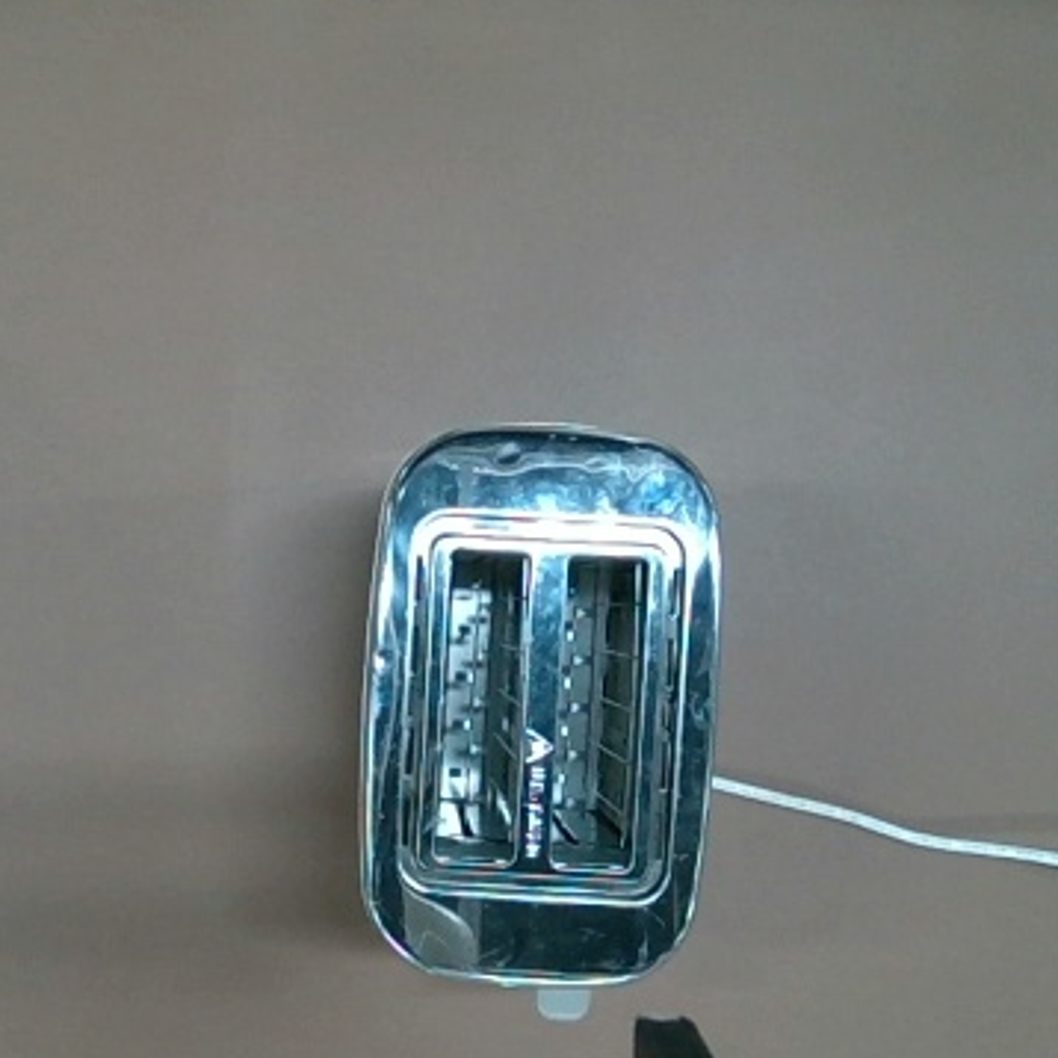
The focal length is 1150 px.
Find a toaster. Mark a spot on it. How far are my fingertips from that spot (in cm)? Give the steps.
Where the fingertips would meet: pixel (297, 1041), depth: about 16.4 cm
Toaster: pixel (542, 710), depth: about 50.0 cm
Ahead = object depth - fingertip depth = 50.0 - 16.4 = 33.6 cm
Right of the fingertips: about 8.4 cm
Down from the fingertips: about -2.3 cm
Straight-line distance = sqrt(ahead^2 + right^2 + down^2) = sqrt(33.6^2 + 8.4^2 + (-2.3)^2) = 34.7 cm
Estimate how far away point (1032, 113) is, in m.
0.668
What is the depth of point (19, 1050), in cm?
69.4
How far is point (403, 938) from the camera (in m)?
0.503
